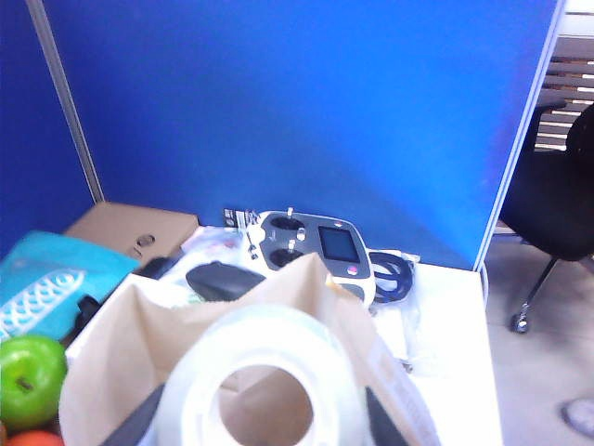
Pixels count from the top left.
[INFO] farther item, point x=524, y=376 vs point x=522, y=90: Point x=524, y=376.
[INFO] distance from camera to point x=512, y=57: 16.5 in.
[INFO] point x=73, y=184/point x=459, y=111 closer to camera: Point x=459, y=111.
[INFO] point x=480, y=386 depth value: 17.3 in.
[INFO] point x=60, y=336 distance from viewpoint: 17.3 in.
